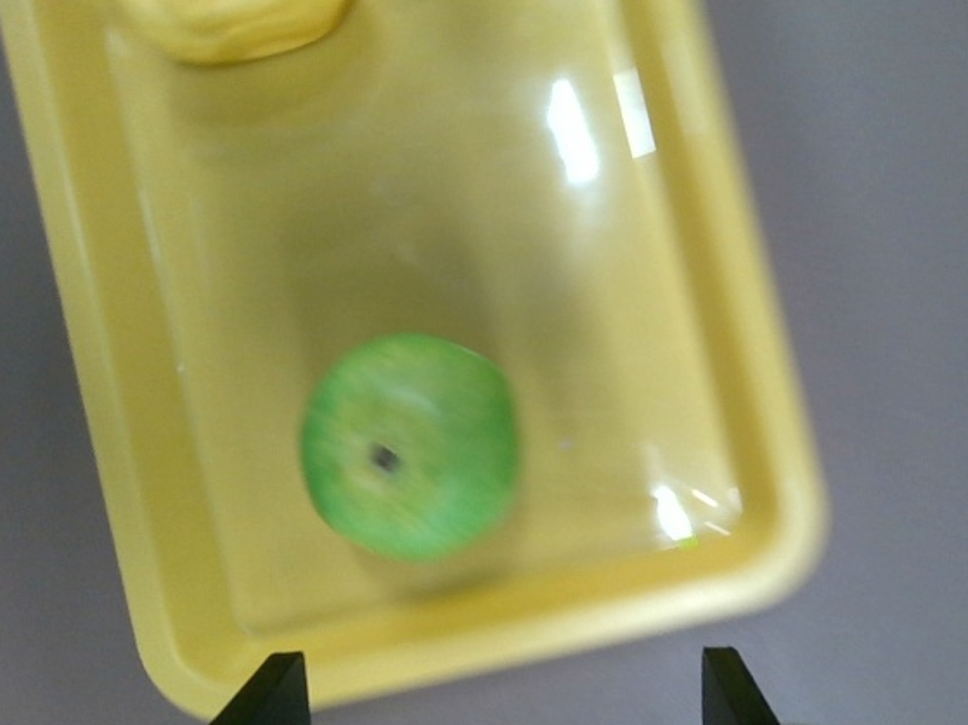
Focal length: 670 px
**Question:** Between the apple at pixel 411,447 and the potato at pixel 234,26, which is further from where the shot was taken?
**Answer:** My answer is the potato.

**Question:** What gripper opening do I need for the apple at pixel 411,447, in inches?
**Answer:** I'd estimate 2.8 in.

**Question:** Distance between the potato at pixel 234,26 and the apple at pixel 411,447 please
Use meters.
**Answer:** Roughly 0.195 m.

